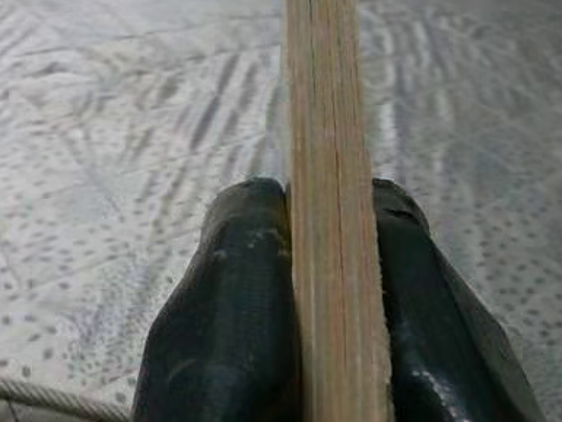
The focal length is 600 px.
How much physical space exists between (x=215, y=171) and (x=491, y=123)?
1.163ft

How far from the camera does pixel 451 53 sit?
2.838 ft

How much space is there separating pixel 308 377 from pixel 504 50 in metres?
0.937

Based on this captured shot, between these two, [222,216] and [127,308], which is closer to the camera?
[222,216]

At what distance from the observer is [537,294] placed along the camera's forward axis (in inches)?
19.57

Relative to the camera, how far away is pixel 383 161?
24.52 inches

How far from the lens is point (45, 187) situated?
1.745 feet

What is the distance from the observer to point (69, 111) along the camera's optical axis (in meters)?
0.633

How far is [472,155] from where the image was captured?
0.655 metres

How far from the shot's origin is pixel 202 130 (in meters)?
0.630

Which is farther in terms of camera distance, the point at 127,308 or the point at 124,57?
the point at 124,57

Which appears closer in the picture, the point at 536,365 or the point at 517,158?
the point at 536,365

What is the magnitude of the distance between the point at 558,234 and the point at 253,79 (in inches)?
15.32

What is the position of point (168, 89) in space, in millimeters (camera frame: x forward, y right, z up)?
(690, -134, 144)

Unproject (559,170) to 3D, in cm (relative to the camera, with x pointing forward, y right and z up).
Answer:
(65.3, 30.5, 4.5)

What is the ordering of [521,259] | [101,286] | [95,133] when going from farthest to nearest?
[95,133] → [521,259] → [101,286]

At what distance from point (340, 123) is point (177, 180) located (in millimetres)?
498

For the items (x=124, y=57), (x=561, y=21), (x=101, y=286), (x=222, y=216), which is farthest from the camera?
(x=561, y=21)

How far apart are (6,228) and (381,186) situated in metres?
0.462

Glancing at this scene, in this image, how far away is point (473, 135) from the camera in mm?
690

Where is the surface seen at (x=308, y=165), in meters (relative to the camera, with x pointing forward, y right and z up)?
(0.069, 0.003, 0.005)

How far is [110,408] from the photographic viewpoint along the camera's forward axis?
1.251 ft

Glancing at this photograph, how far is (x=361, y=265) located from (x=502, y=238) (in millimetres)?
520
